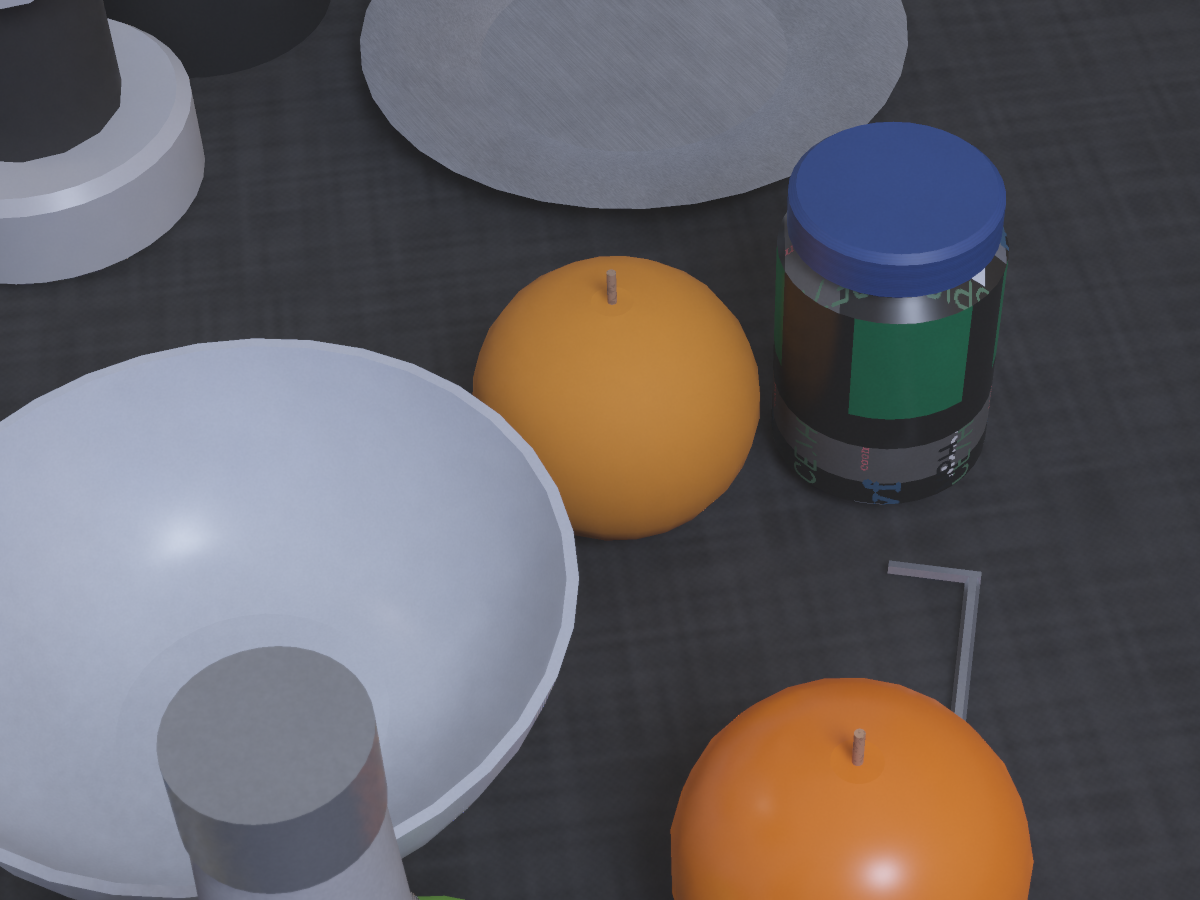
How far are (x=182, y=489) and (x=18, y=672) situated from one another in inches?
2.65

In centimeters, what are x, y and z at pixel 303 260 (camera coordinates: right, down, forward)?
(-9.3, -5.9, 72.6)

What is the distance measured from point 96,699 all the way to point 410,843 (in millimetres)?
125

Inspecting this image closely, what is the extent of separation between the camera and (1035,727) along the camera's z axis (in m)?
0.595

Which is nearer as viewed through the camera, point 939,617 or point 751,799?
point 751,799

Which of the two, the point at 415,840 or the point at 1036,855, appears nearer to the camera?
the point at 415,840

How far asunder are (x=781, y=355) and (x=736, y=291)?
0.085 meters

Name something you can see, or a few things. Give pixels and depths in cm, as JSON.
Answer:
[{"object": "jar", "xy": [887, 311], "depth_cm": 59.0}, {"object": "bowl", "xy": [252, 548], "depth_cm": 63.1}]

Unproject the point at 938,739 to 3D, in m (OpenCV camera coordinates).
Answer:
(0.074, 0.063, 0.507)

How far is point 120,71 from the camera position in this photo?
0.737 m

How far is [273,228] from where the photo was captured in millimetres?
736

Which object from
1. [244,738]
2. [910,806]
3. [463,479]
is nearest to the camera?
[244,738]

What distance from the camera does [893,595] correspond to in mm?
626

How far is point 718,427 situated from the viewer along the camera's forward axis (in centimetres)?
60.3

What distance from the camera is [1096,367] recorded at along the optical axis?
2.238ft

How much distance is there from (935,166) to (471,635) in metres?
0.171

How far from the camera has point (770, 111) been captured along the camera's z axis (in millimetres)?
758

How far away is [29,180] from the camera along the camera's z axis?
2.304ft
